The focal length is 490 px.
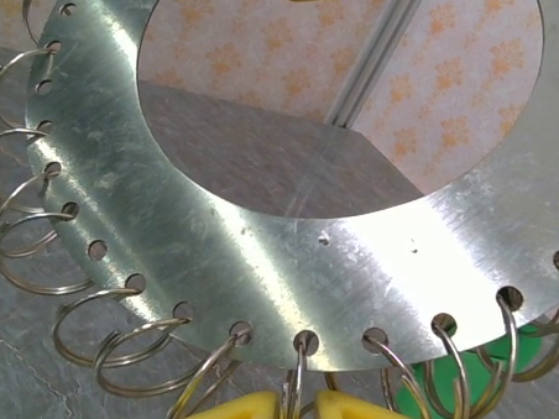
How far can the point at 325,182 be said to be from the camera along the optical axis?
0.620 m

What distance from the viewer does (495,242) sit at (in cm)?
8.2

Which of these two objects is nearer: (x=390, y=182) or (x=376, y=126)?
(x=390, y=182)

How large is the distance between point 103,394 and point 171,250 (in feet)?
0.670

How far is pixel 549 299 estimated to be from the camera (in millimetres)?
77

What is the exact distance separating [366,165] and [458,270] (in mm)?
670

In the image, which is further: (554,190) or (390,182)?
(390,182)

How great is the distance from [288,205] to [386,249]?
0.442 metres

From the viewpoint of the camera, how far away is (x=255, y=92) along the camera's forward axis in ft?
2.660

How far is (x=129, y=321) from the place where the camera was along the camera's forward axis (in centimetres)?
30.6

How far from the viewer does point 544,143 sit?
87 mm

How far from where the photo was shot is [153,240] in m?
0.094

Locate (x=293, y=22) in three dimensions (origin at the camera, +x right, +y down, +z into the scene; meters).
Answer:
(0.023, -0.289, 0.763)

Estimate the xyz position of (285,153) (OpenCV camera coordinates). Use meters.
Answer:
(0.008, -0.072, 0.638)

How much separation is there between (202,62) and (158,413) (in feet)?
1.911

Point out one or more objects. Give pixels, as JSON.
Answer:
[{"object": "keyring", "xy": [268, 249]}]

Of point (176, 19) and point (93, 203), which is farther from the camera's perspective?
point (176, 19)

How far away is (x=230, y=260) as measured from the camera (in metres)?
0.089
